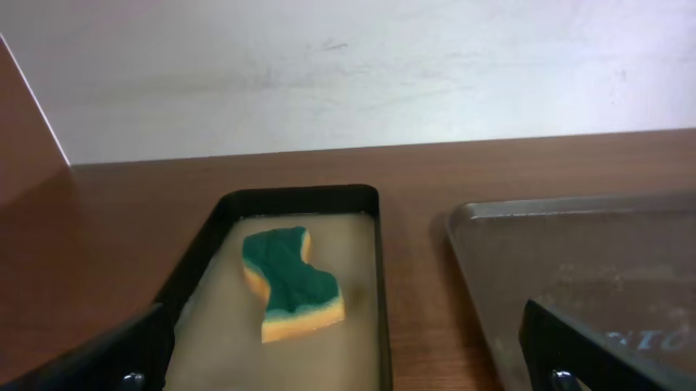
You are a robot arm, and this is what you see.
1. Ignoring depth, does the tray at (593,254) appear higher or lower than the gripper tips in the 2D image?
higher
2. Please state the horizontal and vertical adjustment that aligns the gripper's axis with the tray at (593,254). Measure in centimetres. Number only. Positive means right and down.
[24.0, 13.0]
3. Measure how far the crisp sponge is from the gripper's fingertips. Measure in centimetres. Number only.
20.8
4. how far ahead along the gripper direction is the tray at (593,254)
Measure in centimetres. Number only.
21.3
